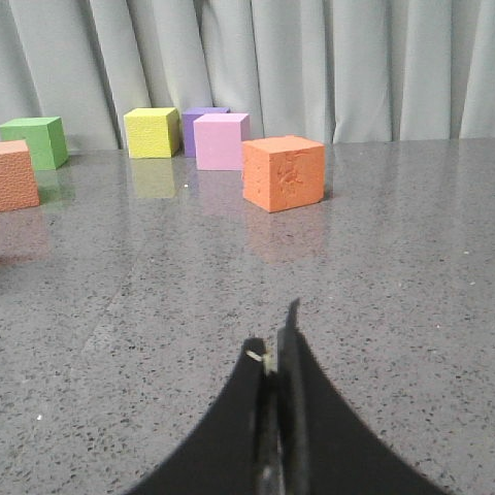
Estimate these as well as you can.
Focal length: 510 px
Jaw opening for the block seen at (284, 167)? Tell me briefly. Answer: It measures about 8.2 cm.
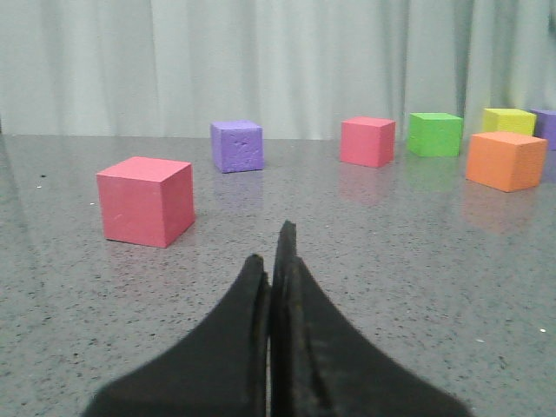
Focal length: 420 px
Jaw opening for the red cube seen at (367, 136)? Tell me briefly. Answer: It measures about 7.7 cm.
